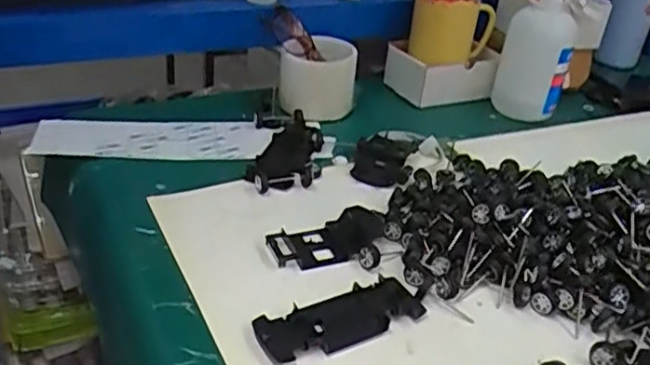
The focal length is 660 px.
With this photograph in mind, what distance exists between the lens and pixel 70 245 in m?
0.800

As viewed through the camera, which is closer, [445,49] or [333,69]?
[333,69]

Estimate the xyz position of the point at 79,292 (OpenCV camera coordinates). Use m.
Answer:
(-0.323, 0.145, 0.867)

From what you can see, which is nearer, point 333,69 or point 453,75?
point 333,69

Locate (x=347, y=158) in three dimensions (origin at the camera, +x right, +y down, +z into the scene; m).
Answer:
(0.024, -0.025, 0.680)

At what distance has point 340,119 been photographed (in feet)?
2.542

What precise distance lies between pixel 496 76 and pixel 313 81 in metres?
0.252

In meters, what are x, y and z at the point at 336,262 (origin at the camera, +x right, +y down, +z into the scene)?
(0.010, 0.065, 0.537)

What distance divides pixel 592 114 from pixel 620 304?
1.436ft

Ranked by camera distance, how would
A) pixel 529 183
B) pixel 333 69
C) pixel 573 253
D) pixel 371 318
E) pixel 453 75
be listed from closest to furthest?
1. pixel 371 318
2. pixel 573 253
3. pixel 529 183
4. pixel 333 69
5. pixel 453 75

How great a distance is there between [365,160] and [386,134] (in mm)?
62

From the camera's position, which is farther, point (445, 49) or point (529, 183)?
point (445, 49)

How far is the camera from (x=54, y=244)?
31.59 inches

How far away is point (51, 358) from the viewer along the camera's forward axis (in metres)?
0.898

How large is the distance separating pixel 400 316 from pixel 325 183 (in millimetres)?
191

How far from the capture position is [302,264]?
52.7cm

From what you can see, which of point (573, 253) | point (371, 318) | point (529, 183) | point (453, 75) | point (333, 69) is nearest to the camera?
point (371, 318)

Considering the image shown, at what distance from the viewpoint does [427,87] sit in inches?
31.62

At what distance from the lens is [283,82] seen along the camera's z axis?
72.0 centimetres

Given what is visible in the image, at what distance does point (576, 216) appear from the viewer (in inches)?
21.65

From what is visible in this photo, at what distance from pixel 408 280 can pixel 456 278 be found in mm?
40

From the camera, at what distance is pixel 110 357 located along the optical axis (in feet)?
3.077

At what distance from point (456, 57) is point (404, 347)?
0.477 m
